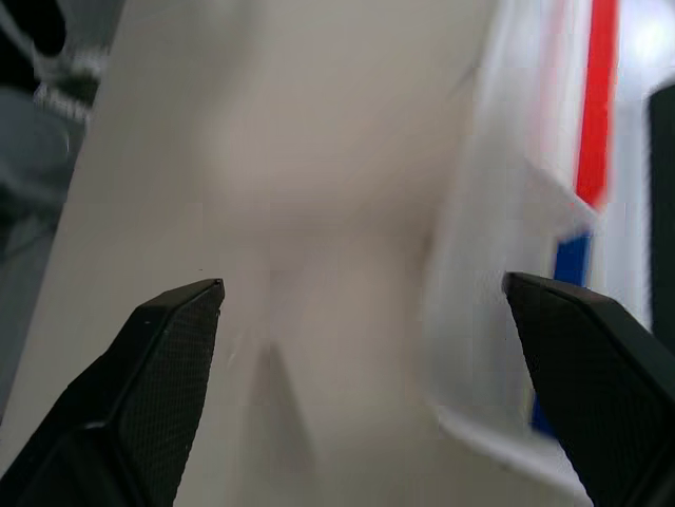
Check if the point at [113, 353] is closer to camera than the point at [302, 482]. Yes.
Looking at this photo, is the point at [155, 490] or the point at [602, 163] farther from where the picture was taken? It would be the point at [602, 163].
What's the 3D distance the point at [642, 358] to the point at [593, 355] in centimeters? 0.8 cm
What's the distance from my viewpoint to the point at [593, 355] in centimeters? Close to 6.8 cm.
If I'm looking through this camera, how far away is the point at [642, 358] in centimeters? Roughly 6.1 cm.
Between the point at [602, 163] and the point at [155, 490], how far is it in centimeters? Straight line: 14.7 cm.
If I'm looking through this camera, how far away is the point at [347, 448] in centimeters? About 10.7 cm.
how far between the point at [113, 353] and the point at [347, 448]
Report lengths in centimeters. Roughly 6.8 cm.
